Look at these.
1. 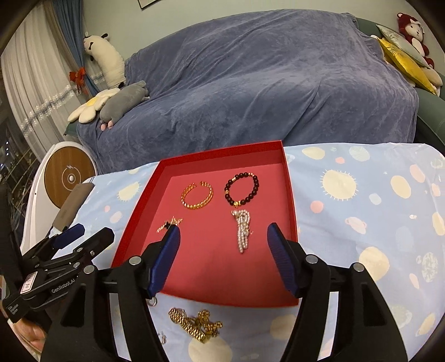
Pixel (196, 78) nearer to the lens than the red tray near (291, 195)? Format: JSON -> {"estimate": false}
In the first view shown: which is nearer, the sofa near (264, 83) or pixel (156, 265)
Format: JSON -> {"estimate": "pixel (156, 265)"}
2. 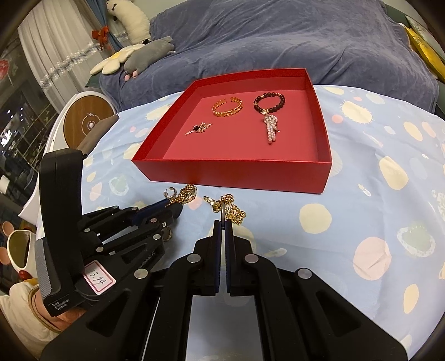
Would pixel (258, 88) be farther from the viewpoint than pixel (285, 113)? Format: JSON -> {"estimate": true}
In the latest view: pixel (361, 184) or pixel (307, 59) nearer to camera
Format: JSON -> {"estimate": "pixel (361, 184)"}
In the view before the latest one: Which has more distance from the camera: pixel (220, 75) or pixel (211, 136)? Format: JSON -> {"estimate": "pixel (220, 75)"}
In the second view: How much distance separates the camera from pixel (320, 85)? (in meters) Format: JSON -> {"estimate_m": 0.290}
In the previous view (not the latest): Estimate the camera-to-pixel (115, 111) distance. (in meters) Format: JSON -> {"estimate_m": 0.943}
